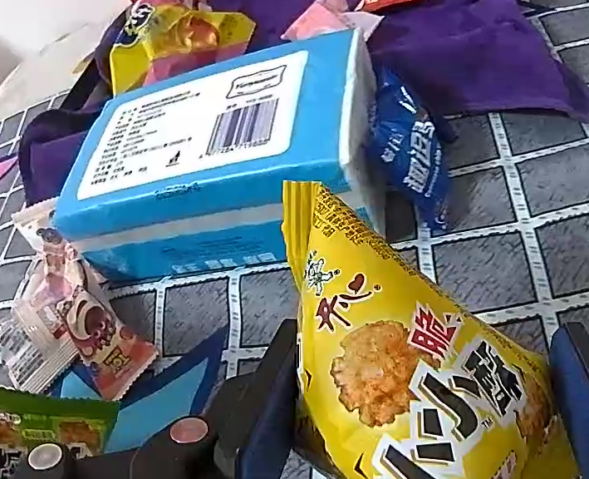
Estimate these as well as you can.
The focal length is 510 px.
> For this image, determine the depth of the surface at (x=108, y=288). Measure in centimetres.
roughly 26.6 cm
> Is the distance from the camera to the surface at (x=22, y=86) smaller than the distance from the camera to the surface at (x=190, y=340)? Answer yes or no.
no
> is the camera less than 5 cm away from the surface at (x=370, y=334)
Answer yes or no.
no
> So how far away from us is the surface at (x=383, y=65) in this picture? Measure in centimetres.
roughly 24.0 cm
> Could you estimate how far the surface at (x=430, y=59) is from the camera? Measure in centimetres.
roughly 23.0 cm
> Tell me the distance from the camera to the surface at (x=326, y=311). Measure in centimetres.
roughly 9.7 cm
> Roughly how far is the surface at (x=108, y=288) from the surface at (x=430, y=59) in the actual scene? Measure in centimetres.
roughly 20.5 cm
